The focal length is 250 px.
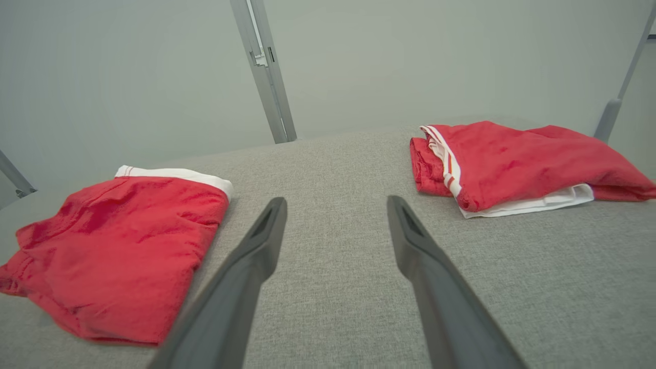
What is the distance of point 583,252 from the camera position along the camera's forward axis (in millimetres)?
194

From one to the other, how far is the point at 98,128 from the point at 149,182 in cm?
73.8

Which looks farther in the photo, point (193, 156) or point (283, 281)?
point (193, 156)

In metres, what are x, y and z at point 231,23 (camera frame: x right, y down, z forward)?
(-0.242, -0.400, 0.616)

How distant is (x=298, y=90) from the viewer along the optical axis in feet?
2.373

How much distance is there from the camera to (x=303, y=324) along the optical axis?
0.605 ft

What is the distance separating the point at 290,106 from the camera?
74.8 cm

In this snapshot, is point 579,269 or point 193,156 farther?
point 193,156

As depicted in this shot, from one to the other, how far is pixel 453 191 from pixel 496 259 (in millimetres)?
67

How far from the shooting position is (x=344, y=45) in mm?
655

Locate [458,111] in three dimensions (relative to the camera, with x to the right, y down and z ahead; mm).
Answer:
(380, -214, 739)

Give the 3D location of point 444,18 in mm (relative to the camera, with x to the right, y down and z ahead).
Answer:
(284, -412, 615)

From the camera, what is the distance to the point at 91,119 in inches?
29.64

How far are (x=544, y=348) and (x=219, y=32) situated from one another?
2.602 feet

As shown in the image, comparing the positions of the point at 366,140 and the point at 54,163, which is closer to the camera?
the point at 366,140

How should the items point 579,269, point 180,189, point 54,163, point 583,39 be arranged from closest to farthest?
point 579,269
point 180,189
point 583,39
point 54,163

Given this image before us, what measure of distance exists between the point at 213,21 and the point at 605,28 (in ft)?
3.250

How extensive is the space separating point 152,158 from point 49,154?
38.4 centimetres

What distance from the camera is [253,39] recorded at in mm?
639

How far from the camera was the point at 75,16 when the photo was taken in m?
0.591

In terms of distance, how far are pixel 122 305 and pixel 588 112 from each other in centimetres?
111.9

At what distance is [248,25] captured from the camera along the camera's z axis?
0.617 m

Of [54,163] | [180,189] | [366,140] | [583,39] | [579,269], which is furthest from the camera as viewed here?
[54,163]
